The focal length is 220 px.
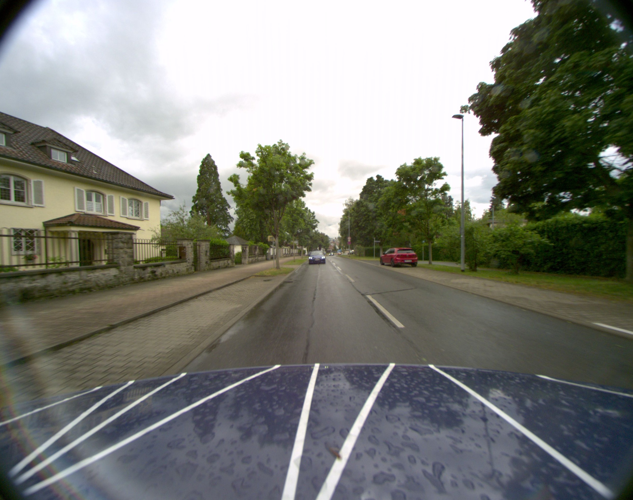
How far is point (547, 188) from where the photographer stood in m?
6.48

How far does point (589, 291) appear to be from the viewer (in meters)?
6.95

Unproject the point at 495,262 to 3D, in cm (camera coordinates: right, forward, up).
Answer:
(1377, 1724, -77)

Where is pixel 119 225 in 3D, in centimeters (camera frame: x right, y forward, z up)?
(-1377, 1541, 186)

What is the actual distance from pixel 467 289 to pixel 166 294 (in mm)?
10481

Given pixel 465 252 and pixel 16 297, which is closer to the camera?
pixel 16 297

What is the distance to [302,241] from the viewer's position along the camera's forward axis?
36.5 m

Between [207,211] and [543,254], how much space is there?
58059 mm

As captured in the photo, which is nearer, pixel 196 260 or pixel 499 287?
pixel 499 287

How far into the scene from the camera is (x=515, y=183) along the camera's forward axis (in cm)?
766

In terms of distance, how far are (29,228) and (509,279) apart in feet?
81.1

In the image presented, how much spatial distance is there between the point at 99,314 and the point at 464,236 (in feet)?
49.6

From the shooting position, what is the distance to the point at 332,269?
57.6ft

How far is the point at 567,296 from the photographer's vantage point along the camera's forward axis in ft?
22.0

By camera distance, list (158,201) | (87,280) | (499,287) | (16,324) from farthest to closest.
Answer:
(158,201) → (499,287) → (87,280) → (16,324)

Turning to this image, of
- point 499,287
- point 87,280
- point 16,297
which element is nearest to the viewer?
point 16,297

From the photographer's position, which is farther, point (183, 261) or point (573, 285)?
point (183, 261)

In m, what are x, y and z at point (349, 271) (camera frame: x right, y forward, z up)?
(2.24, 15.65, -1.31)

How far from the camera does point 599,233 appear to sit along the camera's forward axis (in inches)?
404

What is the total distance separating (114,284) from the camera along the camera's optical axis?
798cm

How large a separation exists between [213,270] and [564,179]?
1679cm

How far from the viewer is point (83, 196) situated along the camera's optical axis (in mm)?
14542

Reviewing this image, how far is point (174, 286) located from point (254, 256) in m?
15.9
